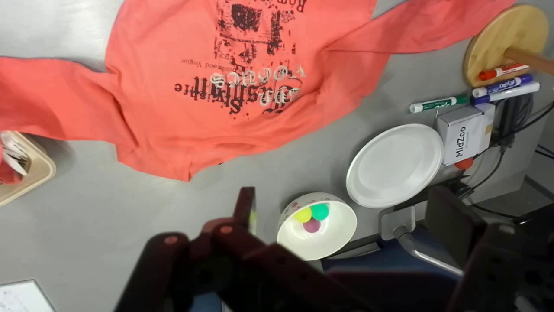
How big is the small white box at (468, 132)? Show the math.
Physical size ≈ 11.5 cm
Endpoints: (441, 138), (492, 128)
Size in the image = √((492 − 441)² + (138 − 128)²) = 52 px
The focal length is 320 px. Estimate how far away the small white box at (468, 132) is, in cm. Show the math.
Distance = focal length × physical size ÷ size in the image = 320 × 11.5 ÷ 52 = 70.8 cm
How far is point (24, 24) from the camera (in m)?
0.422
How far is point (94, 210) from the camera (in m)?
0.606
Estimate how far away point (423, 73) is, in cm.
60.5
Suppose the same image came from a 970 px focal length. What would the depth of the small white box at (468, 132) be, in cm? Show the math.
Distance = focal length × physical size ÷ size in the image = 970 × 11.5 ÷ 52 = 214.5 cm
